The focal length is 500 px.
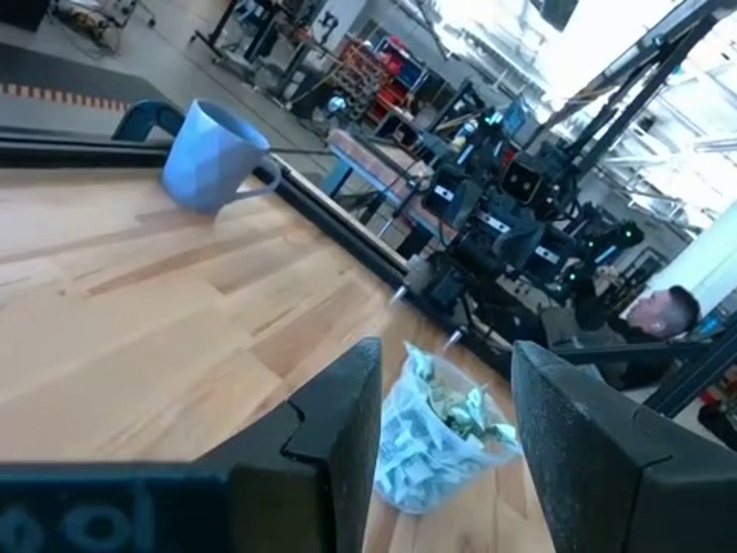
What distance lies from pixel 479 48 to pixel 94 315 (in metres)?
4.908

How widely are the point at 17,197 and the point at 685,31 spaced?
215.3cm

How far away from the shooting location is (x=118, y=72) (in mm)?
3278

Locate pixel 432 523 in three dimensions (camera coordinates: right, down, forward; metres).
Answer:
(0.050, 0.191, 0.380)

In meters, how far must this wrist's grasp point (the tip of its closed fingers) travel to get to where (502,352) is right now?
0.670

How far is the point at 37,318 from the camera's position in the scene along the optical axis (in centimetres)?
31.6

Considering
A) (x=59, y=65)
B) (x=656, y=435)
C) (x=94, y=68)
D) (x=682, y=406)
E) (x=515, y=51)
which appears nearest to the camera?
(x=656, y=435)

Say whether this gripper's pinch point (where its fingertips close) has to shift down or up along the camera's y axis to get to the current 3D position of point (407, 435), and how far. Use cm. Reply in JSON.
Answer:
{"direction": "down", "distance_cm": 9.0}

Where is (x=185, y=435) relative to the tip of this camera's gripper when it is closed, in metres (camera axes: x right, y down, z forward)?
(-0.130, 0.077, 0.203)

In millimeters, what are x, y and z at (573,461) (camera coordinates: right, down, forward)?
(34, 31, 79)

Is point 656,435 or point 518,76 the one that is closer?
point 656,435

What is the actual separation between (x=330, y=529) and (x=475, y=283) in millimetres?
714

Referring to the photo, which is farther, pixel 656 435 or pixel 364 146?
pixel 364 146

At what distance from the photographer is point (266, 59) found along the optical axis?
188.82 inches

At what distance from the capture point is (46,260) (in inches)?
14.22

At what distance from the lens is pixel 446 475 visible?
33.5 centimetres

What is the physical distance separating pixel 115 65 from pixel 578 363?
359.2 cm

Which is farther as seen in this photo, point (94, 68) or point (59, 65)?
point (94, 68)

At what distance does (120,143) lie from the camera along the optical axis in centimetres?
55.6

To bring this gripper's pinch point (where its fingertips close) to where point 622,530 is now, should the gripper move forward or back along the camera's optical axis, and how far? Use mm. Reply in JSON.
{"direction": "back", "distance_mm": 43}

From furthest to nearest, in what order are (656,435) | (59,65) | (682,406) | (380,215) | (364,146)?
(59,65) → (380,215) → (364,146) → (682,406) → (656,435)

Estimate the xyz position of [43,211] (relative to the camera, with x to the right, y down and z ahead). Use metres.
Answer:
(-0.249, -0.050, 0.402)

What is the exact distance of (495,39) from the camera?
4553 mm

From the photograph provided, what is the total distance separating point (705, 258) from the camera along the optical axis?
354.6 centimetres

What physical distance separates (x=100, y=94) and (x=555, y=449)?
130.29 inches

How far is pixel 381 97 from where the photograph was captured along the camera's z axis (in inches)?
190.16

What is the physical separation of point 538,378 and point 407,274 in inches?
27.56
